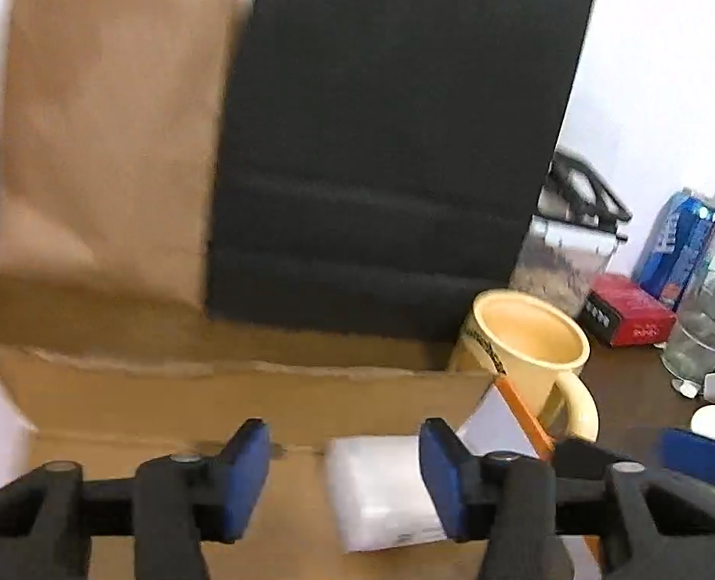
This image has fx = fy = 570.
Relative to the camera, point x=122, y=527 sits at a depth of 4 in.
Point x=143, y=325 and point x=122, y=527 sit about 15 in from each other.
From the camera's viewpoint, the farther of point x=289, y=114 and point x=437, y=526 is point x=289, y=114.
